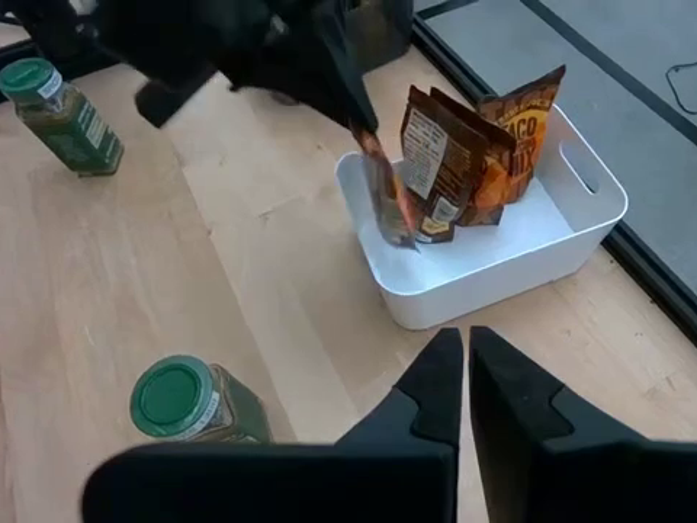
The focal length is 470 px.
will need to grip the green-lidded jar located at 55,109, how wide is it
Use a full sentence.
The real-world width of the green-lidded jar located at 55,109 is close to 0.055 metres.
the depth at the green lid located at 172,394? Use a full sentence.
The camera sees the green lid located at 172,394 at a depth of 0.254 metres.
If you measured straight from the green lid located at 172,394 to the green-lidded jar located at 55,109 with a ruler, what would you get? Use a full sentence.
A string stretched from the green lid located at 172,394 to the green-lidded jar located at 55,109 would measure 0.314 metres.
